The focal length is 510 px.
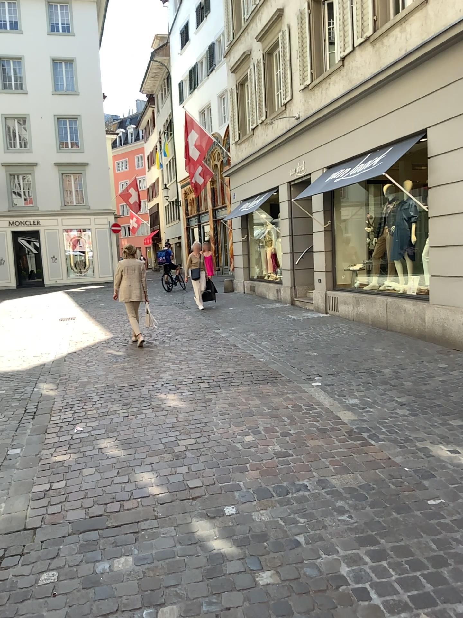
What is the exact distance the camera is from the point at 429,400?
4.81 meters

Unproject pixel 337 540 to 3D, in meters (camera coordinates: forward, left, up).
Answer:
(2.61, -0.53, -1.18)

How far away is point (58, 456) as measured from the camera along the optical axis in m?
3.88

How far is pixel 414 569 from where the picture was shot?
236cm

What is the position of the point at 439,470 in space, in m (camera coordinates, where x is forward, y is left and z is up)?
(3.38, -1.36, -1.07)

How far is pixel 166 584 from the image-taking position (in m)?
2.35

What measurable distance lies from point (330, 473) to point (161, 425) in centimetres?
161

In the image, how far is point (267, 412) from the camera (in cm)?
459

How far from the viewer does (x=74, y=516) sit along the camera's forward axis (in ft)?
9.87

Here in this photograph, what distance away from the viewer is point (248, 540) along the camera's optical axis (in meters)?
2.65

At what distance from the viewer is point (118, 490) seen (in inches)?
129

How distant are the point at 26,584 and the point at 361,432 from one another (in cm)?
262

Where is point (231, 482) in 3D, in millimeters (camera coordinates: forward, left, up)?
(3293, 6, -1122)

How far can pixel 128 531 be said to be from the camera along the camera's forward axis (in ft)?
9.24
